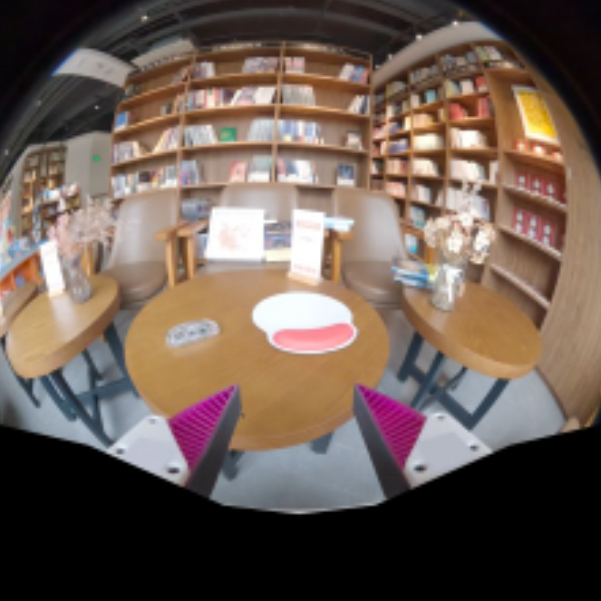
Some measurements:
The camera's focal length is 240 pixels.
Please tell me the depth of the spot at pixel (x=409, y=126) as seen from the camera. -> Estimated at 249.0 cm.
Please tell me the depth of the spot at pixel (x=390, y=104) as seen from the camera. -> Estimated at 273.6 cm.
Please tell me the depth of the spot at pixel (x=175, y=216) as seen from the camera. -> Estimated at 116.1 cm.
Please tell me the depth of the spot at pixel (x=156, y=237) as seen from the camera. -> Estimated at 86.4 cm.
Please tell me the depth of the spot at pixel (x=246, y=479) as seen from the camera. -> Estimated at 61.0 cm.
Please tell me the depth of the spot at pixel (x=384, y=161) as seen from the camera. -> Estimated at 361.3 cm.
